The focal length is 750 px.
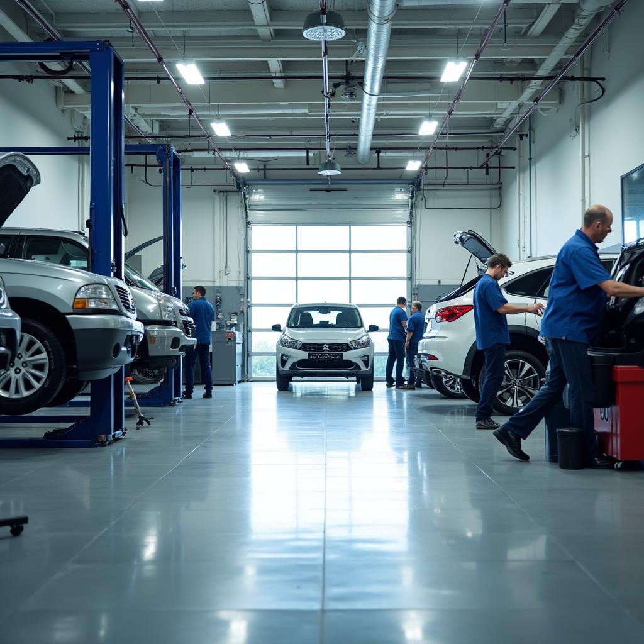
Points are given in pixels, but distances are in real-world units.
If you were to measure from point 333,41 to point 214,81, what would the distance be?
287cm

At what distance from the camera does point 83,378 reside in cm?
605

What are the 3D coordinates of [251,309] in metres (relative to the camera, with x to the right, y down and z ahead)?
(-1.85, -0.34, 19.80)

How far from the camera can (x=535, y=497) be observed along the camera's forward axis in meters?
4.20

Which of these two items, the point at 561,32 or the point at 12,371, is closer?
the point at 12,371

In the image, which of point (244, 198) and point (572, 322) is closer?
point (572, 322)

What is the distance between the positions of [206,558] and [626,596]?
155 centimetres

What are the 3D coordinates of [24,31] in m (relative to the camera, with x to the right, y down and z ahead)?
(-4.77, -4.66, 12.07)

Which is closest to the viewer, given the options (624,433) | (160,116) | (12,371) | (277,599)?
(277,599)

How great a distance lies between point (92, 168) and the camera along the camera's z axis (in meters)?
6.58

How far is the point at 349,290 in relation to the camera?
19766 millimetres

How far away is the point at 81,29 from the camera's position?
12.2 meters

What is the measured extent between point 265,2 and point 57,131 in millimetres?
5983

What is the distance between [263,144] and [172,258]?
8.96 metres

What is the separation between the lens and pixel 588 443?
16.9 feet

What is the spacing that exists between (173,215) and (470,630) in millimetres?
9538

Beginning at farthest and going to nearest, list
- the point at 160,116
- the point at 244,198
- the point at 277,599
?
the point at 244,198
the point at 160,116
the point at 277,599

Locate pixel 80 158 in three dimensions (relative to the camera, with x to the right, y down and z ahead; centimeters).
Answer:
(-514, -348, 1603)

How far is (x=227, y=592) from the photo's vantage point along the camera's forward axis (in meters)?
2.57

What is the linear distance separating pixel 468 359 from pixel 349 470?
3.74 meters

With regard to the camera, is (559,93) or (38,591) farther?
(559,93)

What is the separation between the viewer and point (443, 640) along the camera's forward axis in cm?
216

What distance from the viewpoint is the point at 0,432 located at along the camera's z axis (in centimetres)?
763
